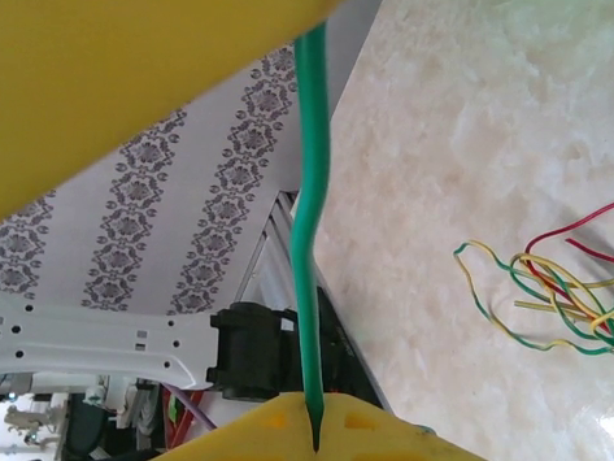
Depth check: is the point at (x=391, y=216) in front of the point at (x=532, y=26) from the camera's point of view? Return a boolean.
False
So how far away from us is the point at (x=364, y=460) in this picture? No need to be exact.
7 centimeters
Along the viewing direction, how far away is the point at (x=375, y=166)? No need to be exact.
55 centimeters
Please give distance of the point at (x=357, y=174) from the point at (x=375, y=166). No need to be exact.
4 centimeters
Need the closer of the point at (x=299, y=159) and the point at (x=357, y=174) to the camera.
The point at (x=357, y=174)
